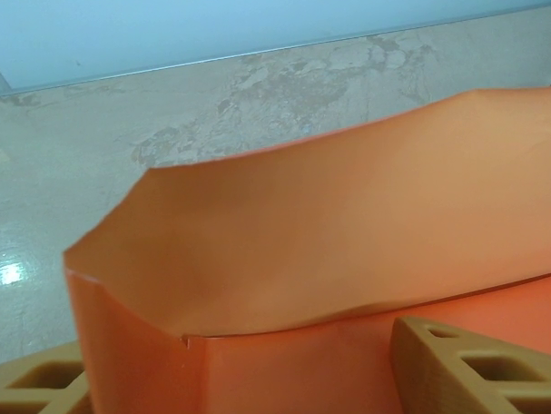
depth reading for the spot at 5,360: 23.5 centimetres
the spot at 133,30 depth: 45.7 centimetres
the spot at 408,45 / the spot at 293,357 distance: 47.9 centimetres
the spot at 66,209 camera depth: 31.1 centimetres
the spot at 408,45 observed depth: 46.0 centimetres
